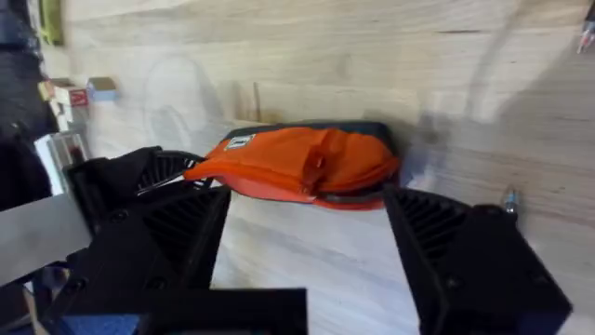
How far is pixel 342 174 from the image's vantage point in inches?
9.95

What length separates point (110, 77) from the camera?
1.866 ft

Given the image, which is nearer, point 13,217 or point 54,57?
point 13,217

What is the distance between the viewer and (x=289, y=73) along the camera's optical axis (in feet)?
1.178

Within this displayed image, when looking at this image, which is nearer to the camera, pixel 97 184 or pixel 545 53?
pixel 545 53

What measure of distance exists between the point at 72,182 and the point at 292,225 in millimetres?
233

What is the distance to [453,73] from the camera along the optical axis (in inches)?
10.61

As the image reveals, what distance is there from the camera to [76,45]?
608 millimetres

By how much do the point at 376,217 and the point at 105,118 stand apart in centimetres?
52.7

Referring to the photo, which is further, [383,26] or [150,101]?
[150,101]

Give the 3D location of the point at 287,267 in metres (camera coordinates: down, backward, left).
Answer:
(0.135, -0.436, 0.018)

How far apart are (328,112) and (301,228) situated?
0.146 m

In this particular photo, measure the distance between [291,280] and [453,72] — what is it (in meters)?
0.311

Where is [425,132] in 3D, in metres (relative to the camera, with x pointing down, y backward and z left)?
(-0.026, -0.294, -0.107)

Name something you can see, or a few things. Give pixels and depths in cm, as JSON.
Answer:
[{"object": "bag", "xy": [297, 163], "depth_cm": 26.4}]

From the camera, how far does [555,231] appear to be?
25.6 cm

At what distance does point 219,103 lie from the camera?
43.2 centimetres

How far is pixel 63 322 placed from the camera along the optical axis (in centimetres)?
9.9
